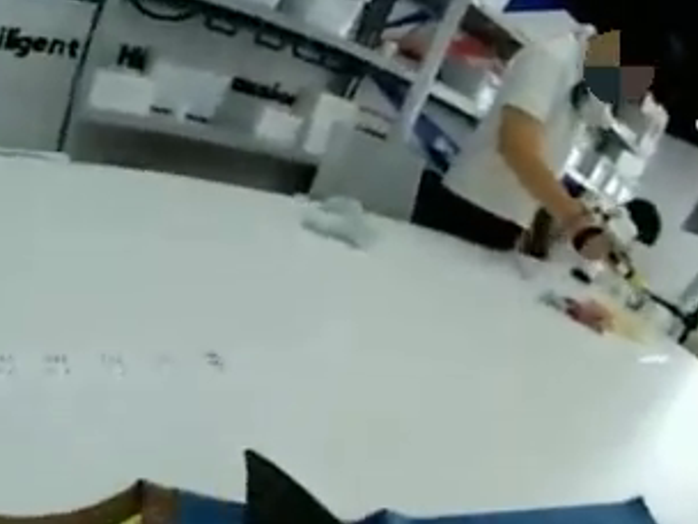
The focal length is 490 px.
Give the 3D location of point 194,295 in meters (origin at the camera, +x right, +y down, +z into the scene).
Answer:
(-0.152, 0.029, 0.463)

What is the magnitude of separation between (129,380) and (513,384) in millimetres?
426

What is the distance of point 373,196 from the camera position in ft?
6.86

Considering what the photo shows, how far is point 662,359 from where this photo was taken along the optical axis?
3.484ft

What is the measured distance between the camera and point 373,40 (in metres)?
2.75

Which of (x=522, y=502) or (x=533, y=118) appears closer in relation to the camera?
(x=522, y=502)

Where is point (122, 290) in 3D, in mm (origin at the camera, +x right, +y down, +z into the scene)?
(-209, 20, 419)

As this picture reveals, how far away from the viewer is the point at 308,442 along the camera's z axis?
320 mm

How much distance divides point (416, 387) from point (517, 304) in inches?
21.48

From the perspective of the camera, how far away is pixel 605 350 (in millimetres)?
885

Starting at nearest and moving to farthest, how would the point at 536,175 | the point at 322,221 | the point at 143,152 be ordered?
the point at 322,221, the point at 536,175, the point at 143,152

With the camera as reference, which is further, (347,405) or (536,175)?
(536,175)

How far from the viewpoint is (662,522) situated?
14.25 inches

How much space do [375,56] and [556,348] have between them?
1755mm

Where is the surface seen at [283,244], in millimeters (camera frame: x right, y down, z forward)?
(-95, -26, 710)

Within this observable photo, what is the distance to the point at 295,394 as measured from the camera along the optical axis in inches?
14.58

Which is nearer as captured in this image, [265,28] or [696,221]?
[696,221]

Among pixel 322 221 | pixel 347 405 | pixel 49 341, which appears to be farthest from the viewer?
pixel 322 221

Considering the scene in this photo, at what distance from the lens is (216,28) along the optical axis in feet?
7.47

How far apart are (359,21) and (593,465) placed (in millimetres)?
2865

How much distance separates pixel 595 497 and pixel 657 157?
6.00m

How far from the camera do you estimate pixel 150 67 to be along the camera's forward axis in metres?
1.89

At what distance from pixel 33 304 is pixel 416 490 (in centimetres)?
33.7
